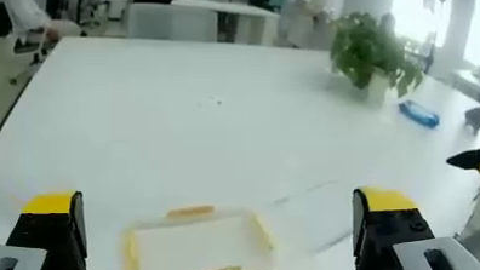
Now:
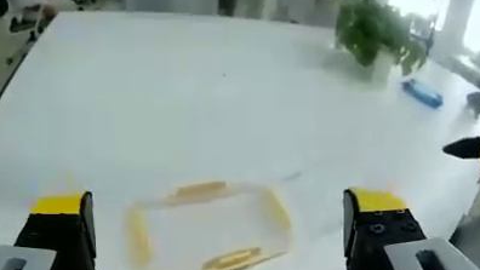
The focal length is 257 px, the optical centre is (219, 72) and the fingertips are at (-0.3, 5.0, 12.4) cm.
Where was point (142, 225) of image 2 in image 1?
[133, 242]
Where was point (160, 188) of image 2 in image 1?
[153, 210]
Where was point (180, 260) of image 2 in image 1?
out of view
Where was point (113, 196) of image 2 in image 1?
[111, 216]
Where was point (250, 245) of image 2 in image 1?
[231, 263]
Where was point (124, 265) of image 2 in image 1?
out of view
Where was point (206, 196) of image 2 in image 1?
[194, 219]
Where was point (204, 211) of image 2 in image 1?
[191, 232]
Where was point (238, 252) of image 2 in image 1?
out of view
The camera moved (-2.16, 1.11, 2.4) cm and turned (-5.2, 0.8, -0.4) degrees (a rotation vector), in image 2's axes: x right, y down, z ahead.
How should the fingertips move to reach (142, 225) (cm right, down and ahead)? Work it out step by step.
Same point in image 1: (133, 242)
Lens distortion: too large to triangulate
Depth by eye ~ 24.0 cm
Right of the camera ~ -8.6 cm
Down from the camera ~ 17.0 cm
From the fingertips = (right, down, depth) - fingertips = (-8.6, 17.0, 24.0) - (-0.3, 5.0, 12.4) = (-8.3, 12.0, 11.6) cm
Between the fingers? no
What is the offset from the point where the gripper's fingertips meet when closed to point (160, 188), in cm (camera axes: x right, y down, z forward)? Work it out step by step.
Same point in image 1: (153, 210)
Lens distortion: too large to triangulate
Depth by eye ~ 29.7 cm
Right of the camera ~ -7.4 cm
Down from the camera ~ 14.7 cm
From the fingertips = (right, down, depth) - fingertips = (-7.4, 14.7, 29.7) - (-0.3, 5.0, 12.4) = (-7.1, 9.7, 17.3) cm
Between the fingers? no
